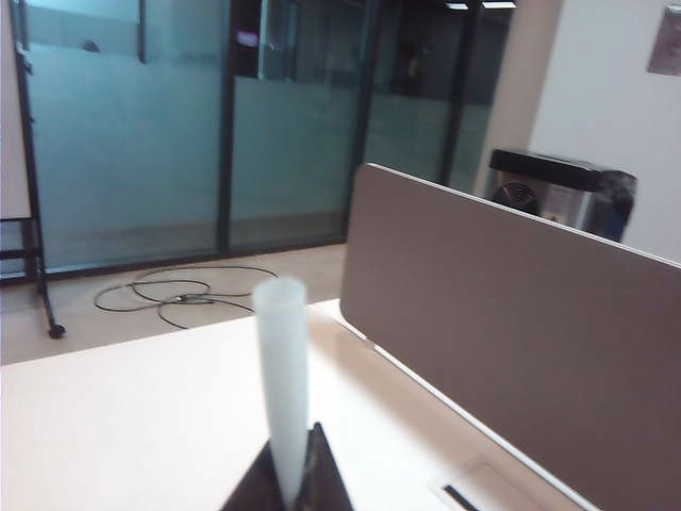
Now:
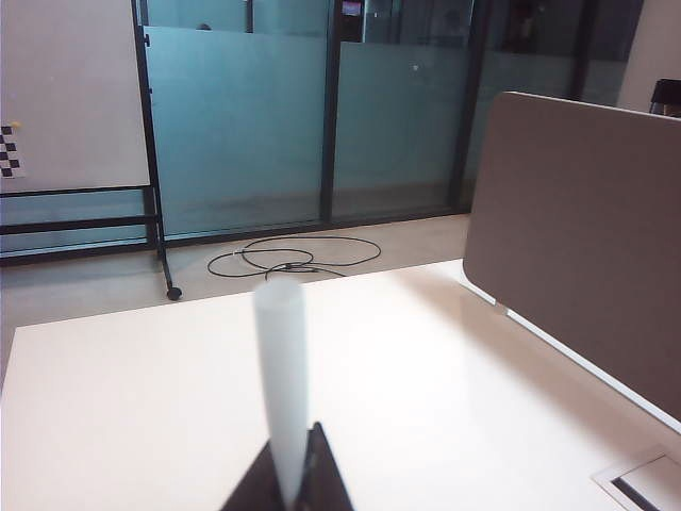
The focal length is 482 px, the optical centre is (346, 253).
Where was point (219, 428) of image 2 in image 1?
[109, 475]
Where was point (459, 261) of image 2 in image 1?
[337, 301]
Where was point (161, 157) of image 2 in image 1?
[42, 185]
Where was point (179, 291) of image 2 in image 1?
[62, 328]
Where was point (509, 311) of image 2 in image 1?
[376, 346]
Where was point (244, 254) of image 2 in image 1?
[135, 287]
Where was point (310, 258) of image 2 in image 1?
[206, 289]
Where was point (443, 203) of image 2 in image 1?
[339, 232]
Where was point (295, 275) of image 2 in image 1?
[191, 307]
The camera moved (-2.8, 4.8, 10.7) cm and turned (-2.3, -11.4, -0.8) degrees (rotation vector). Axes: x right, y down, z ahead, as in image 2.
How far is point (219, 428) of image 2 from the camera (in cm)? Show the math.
Match in image 1: (109, 475)
Lens distortion: small
Without the rotation = (109, 475) rotated by (2.3, 11.4, 0.8) degrees = (219, 435)
Shift in y = 435 - 428 = 7 px, too small to triangulate
Depth by eye ≈ 53.4 cm
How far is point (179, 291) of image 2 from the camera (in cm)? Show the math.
Match in image 1: (62, 328)
Lens distortion: small
Without the rotation = (62, 328) rotated by (2.3, 11.4, 0.8) degrees = (179, 300)
Shift in y = 300 - 291 = 9 px, too small to triangulate
Depth by eye ≈ 210.2 cm
